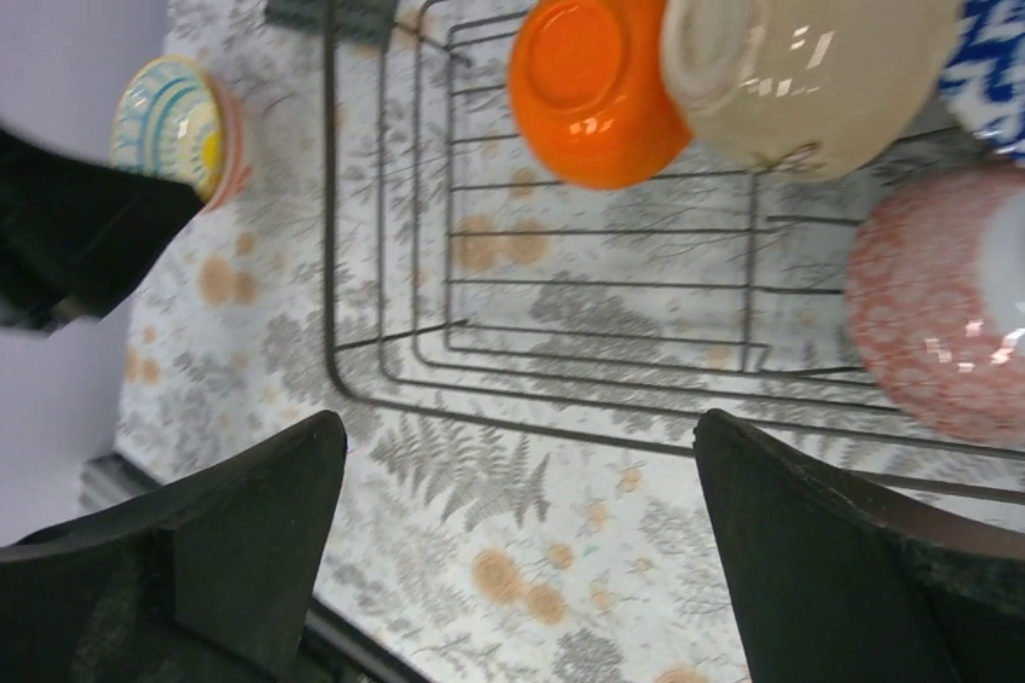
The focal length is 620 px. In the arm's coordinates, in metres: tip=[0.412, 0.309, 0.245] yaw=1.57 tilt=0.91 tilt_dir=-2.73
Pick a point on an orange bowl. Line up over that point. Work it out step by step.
Orange bowl: pixel (607, 134)
Going straight down, the gripper lands at: (712, 353)
Gap right in the picture ≈ -0.040 m
Gap up in the picture ≈ 0.114 m
Picture right, in the arm's axes = (cos(yaw), sin(yaw)) = (cos(1.57), sin(1.57)) = (0.001, 1.000)
Picture up, in the arm's axes = (-sin(yaw), cos(yaw)) = (-1.000, 0.001)
Move = gap right × picture right + gap up × picture up = -0.040 × (0.001, 1.000) + 0.114 × (-1.000, 0.001) = (-0.114, -0.040) m
Goal = tip + move = (0.412, 0.309) + (-0.114, -0.040) = (0.298, 0.269) m
Distance to move = √((-0.114)² + (-0.040)²) = 0.121 m
Lined up before the move (within 0.02 m)? 0.121 ≥ 0.02, so no
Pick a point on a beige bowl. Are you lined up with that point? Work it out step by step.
Beige bowl: pixel (799, 77)
Going straight down, the gripper lands at: (712, 353)
Gap right in the picture ≈ 0.053 m
Gap up in the picture ≈ 0.109 m
Picture right, in the arm's axes = (cos(yaw), sin(yaw)) = (cos(1.57), sin(1.57)) = (0.001, 1.000)
Picture up, in the arm's axes = (-sin(yaw), cos(yaw)) = (-1.000, 0.001)
Move = gap right × picture right + gap up × picture up = 0.053 × (0.001, 1.000) + 0.109 × (-1.000, 0.001) = (-0.109, 0.053) m
Goal = tip + move = (0.412, 0.309) + (-0.109, 0.053) = (0.303, 0.362) m
Distance to move = √((-0.109)² + 0.053²) = 0.121 m
Lined up (within 0.02 m)? 0.121 ≥ 0.02, so no
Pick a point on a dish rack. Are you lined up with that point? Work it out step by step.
Dish rack: pixel (585, 313)
Going straight down, the gripper lands at: (712, 353)
Gap right in the picture ≈ -0.080 m
Gap up in the picture ≈ 0.023 m
Picture right, in the arm's axes = (cos(yaw), sin(yaw)) = (cos(1.57), sin(1.57)) = (0.001, 1.000)
Picture up, in the arm's axes = (-sin(yaw), cos(yaw)) = (-1.000, 0.001)
Move = gap right × picture right + gap up × picture up = -0.080 × (0.001, 1.000) + 0.023 × (-1.000, 0.001) = (-0.023, -0.080) m
Goal = tip + move = (0.412, 0.309) + (-0.023, -0.080) = (0.389, 0.229) m
Distance to move = √((-0.023)² + (-0.080)²) = 0.083 m
Lined up (within 0.02 m)? 0.083 ≥ 0.02, so no
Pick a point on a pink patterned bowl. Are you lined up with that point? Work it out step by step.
Pink patterned bowl: pixel (984, 273)
Going straight down, the gripper lands at: (712, 353)
Gap right in the picture ≈ 0.111 m
Gap up in the picture ≈ 0.038 m
Picture right, in the arm's axes = (cos(yaw), sin(yaw)) = (cos(1.57), sin(1.57)) = (0.001, 1.000)
Picture up, in the arm's axes = (-sin(yaw), cos(yaw)) = (-1.000, 0.001)
Move = gap right × picture right + gap up × picture up = 0.111 × (0.001, 1.000) + 0.038 × (-1.000, 0.001) = (-0.038, 0.111) m
Goal = tip + move = (0.412, 0.309) + (-0.038, 0.111) = (0.374, 0.420) m
Distance to move = √((-0.038)² + 0.111²) = 0.117 m
Lined up (within 0.02 m)? 0.117 ≥ 0.02, so no
